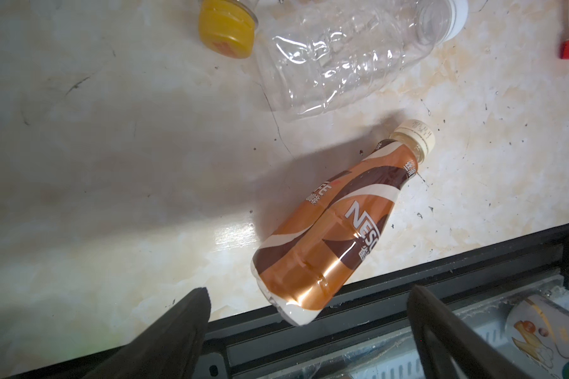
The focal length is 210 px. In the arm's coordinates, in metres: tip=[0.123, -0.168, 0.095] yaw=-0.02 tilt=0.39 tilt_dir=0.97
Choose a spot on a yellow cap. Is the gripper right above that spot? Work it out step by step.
Yellow cap: pixel (226, 24)
Spot straight below the gripper: (292, 261)
Offset right in the image: about -0.033 m
Offset up in the image: about 0.125 m
Image right, in the arm's axes = (cos(yaw), sin(yaw)) = (cos(-0.02), sin(-0.02)) = (1.000, -0.020)
Image up, in the arm's axes = (-sin(yaw), cos(yaw)) = (0.020, 1.000)
Move = offset right * image right + offset up * image up = -0.033 * (1.000, -0.020) + 0.125 * (0.020, 1.000) = (-0.031, 0.126) m
Goal = tip + move = (0.123, -0.168) + (-0.031, 0.126) = (0.092, -0.042) m
Length of the move = sqrt((-0.031)^2 + 0.126^2) = 0.130 m
Lined up (within 0.02 m)? 0.130 >= 0.02, so no
